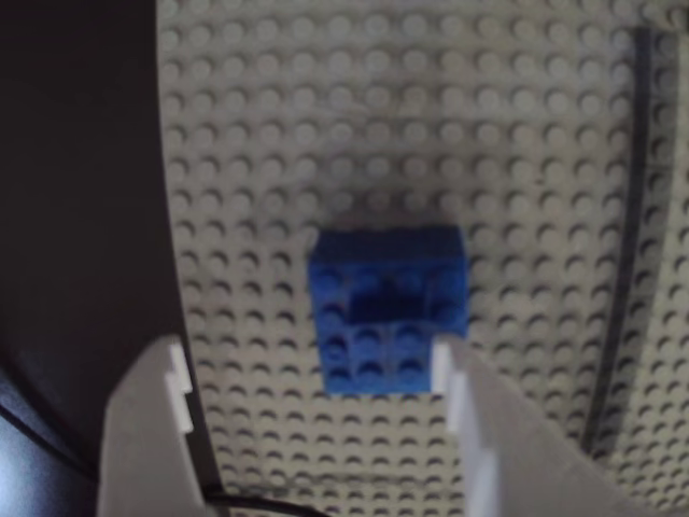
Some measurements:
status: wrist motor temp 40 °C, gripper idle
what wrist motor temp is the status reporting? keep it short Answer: 40 °C
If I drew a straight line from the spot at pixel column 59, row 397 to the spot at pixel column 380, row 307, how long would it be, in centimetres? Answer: Best guess: 15.0 centimetres.
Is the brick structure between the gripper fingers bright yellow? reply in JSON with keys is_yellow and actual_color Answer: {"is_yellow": false, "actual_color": "blue"}
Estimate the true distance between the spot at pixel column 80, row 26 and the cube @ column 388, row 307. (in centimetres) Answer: Around 13.0 centimetres, point to point.
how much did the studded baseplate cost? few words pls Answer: Can't tell from a photo.
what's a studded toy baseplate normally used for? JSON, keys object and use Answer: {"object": "studded baseplate", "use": "a base for attaching and building with toy bricks"}
